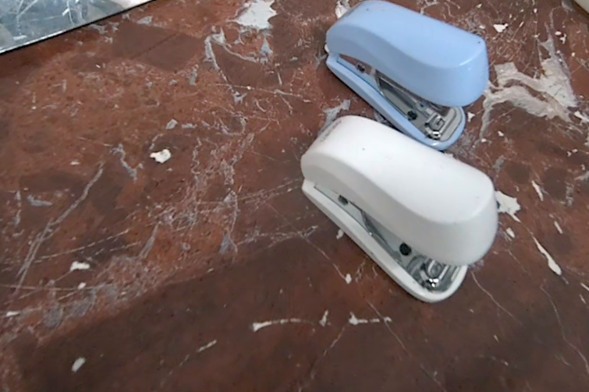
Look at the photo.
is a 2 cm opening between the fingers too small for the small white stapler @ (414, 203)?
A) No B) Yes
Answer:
B
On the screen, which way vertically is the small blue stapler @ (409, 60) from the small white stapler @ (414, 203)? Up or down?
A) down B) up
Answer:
B
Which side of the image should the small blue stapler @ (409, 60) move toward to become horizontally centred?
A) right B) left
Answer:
B
